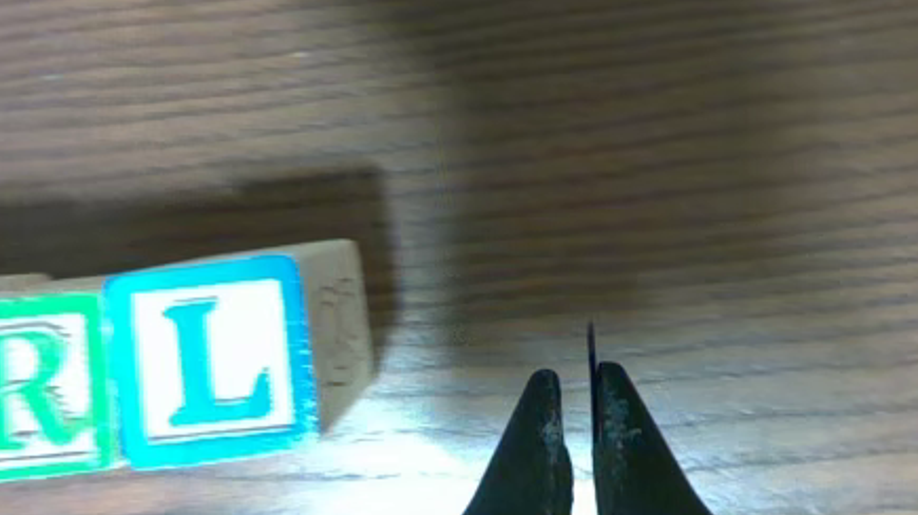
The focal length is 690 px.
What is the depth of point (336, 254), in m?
0.12
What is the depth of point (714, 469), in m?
0.13
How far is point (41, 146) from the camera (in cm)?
13.1
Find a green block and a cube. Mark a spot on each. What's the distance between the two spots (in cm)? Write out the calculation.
Green block: at (17, 414), depth ≈ 10.2 cm
Cube: at (239, 328), depth ≈ 10.1 cm
Difference across the image ≈ 3.6 cm
Depth difference = 10.2 - 10.1 = 0.1 cm
Total distance = √(difference across the image² + depth difference²) = √(3.6² + 0.1²) = 3.6 cm
